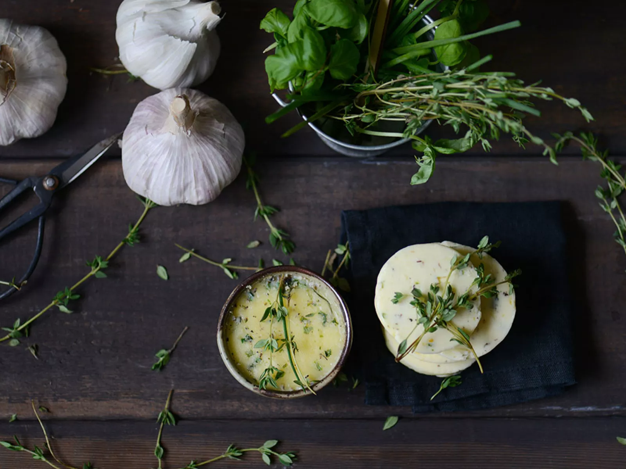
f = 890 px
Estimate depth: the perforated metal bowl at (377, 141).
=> 435 mm from the camera.
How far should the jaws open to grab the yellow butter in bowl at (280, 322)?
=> My estimate is 63 mm.
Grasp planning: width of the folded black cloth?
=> Best guess: 108 mm.
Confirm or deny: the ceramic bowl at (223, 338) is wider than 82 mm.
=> Nope
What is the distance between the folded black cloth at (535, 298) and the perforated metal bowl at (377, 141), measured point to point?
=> Looks like 115 mm.
